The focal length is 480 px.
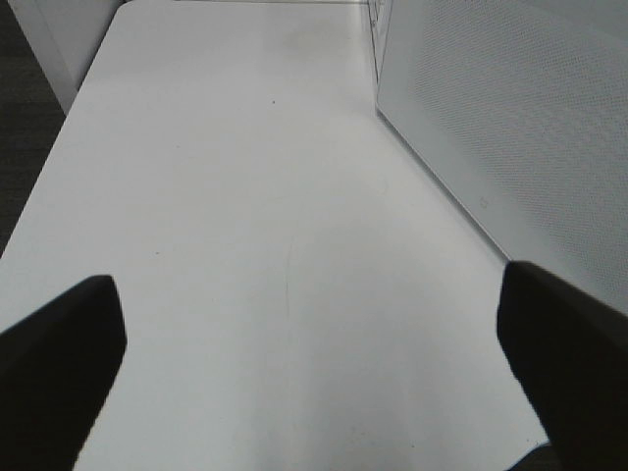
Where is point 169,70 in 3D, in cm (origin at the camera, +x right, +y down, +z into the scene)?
(-18.1, -18.2, 61.6)

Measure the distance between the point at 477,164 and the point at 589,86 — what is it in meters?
0.14

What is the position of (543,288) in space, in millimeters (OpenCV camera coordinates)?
(49, 16, 104)

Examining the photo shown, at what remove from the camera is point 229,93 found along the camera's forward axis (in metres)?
0.59

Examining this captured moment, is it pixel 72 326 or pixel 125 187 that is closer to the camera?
pixel 72 326

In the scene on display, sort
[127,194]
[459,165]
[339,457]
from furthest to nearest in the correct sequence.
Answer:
[127,194]
[459,165]
[339,457]

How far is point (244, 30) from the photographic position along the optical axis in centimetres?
67.1

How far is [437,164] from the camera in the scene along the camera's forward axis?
0.49 m

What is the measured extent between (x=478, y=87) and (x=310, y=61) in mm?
298

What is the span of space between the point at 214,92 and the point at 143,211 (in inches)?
7.44

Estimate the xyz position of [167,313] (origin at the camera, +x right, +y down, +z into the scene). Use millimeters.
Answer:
(-123, 85, 413)

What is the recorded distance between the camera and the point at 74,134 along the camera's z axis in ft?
1.78

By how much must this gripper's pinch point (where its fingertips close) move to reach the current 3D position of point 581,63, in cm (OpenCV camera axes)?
(16.1, -12.2, 17.2)

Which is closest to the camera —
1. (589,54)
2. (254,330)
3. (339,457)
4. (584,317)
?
(584,317)

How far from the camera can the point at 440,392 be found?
0.38m

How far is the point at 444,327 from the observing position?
0.41m

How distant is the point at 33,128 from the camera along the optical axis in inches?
66.08

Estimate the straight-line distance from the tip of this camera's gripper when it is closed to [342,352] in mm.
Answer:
287

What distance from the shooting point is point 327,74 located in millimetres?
617

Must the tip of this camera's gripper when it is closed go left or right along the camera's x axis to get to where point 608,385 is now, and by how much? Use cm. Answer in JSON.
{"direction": "right", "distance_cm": 5.1}

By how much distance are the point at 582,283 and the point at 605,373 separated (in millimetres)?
307

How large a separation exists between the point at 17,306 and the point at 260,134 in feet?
0.94

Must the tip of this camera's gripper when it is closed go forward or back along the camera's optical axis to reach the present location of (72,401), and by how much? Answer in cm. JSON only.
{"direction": "back", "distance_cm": 2.2}

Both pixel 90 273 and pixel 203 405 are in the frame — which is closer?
pixel 203 405

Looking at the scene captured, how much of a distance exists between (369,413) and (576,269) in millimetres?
186

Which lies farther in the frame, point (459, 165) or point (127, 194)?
point (127, 194)

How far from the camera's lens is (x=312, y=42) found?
2.157ft
